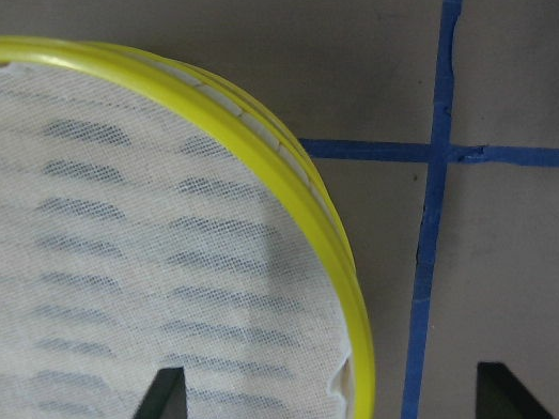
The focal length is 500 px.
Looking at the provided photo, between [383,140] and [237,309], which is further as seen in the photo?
[383,140]

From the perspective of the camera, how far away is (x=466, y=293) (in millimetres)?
279

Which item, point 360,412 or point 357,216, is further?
point 357,216

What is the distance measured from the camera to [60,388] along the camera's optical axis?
0.673 feet

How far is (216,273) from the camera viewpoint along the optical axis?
190 mm

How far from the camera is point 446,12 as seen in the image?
24.4 centimetres

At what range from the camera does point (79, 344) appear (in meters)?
0.201

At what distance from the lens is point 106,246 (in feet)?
0.622

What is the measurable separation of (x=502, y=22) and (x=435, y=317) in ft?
0.530

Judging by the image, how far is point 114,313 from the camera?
197 millimetres

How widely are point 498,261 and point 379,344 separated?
3.21 inches

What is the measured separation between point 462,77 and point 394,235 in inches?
3.53

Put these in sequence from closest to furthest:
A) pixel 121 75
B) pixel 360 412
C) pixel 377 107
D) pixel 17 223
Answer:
pixel 121 75 → pixel 360 412 → pixel 17 223 → pixel 377 107

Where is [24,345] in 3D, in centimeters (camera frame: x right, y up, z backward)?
(-10.2, -5.4, -20.1)

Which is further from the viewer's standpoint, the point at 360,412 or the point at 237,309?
the point at 237,309

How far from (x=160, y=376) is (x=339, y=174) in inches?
6.11

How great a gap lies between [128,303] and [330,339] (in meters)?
0.079

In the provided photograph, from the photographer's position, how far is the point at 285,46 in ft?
0.822

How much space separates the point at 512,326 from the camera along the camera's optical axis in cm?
28.2

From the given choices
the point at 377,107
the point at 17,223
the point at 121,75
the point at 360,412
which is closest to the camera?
the point at 121,75

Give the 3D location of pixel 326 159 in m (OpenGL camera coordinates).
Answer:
(0.025, 0.026, -0.264)

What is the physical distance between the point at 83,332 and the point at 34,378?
3.0cm

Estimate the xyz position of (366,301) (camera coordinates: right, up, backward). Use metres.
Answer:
(0.049, -0.052, -0.282)
